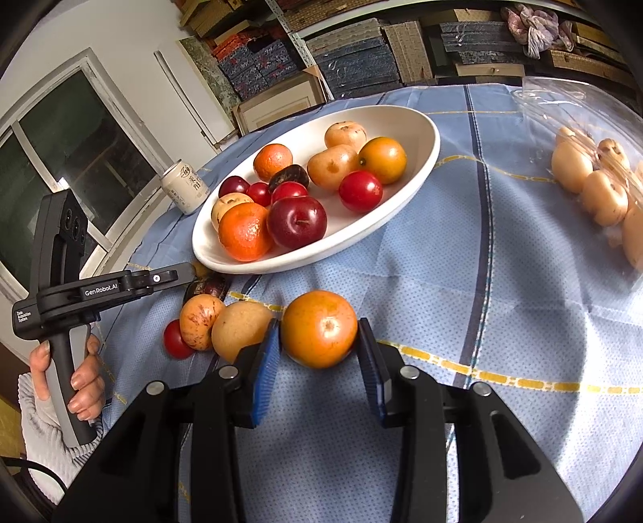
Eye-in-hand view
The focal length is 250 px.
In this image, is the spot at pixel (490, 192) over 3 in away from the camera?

Yes

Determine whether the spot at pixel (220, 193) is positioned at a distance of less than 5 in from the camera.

No

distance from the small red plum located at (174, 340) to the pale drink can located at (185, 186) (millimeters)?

294 mm

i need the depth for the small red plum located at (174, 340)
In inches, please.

6.3 in

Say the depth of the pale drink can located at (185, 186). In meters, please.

0.356 m

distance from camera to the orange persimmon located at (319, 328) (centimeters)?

10.6 cm

